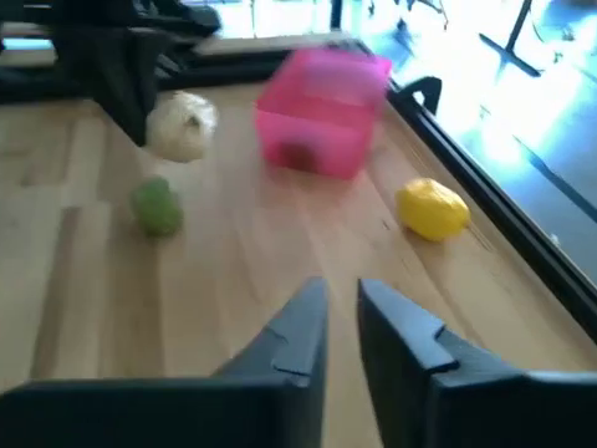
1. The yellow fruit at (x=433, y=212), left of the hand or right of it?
right
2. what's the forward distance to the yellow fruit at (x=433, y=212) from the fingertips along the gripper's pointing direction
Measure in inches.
9.5 in
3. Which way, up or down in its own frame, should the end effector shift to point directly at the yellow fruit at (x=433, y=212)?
down
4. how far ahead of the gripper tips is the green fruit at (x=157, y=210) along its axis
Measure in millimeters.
235 mm
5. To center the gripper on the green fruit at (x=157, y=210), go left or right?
left
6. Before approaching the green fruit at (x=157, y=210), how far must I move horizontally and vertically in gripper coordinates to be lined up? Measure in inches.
left by 5.6 in, down by 2.2 in
